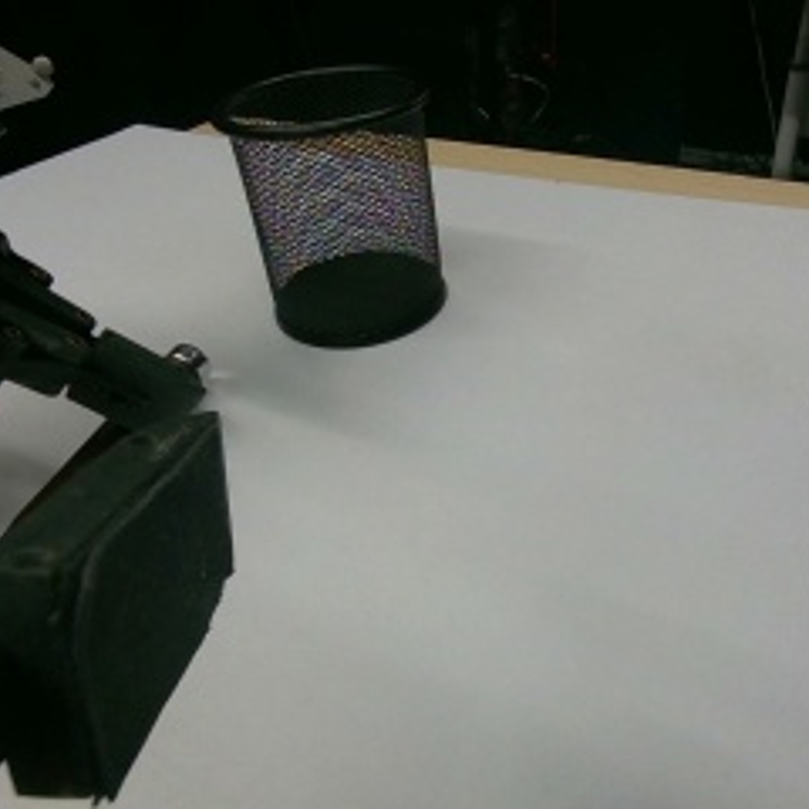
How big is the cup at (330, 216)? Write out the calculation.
Physical size ≈ 12.5 cm
Endpoints: (316, 72), (344, 344)
Apparent size = √((344 - 316)² + (344 - 72)²) = 273 px
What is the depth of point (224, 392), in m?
0.310
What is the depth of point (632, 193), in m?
0.430
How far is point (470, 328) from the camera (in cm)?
33.3
